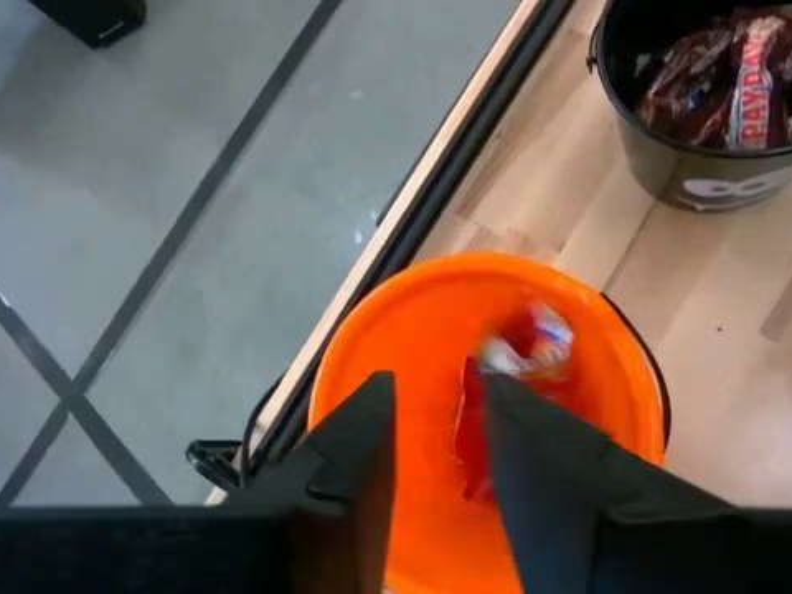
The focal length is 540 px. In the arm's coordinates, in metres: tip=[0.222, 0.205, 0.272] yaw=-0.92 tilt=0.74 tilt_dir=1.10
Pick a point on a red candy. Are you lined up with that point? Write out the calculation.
Red candy: at (520, 345)
Where the gripper would land if it went straight down: (565, 444)
Offset right in the picture ≈ -0.014 m
Offset up in the picture ≈ 0.054 m
Picture right, in the arm's axes = (cos(yaw), sin(yaw)) = (cos(-0.92), sin(-0.92)) = (0.606, -0.796)
Picture up, in the arm's axes = (-sin(yaw), cos(yaw)) = (0.796, 0.606)
Move = offset right * picture right + offset up * picture up = -0.014 * (0.606, -0.796) + 0.054 * (0.796, 0.606) = (0.035, 0.044) m
New position = tip + move = (0.222, 0.205) + (0.035, 0.044) = (0.257, 0.249) m
Distance to move = sqrt(0.035^2 + 0.044^2) = 0.056 m
Lined up (within 0.02 m)? 0.056 >= 0.02, so no
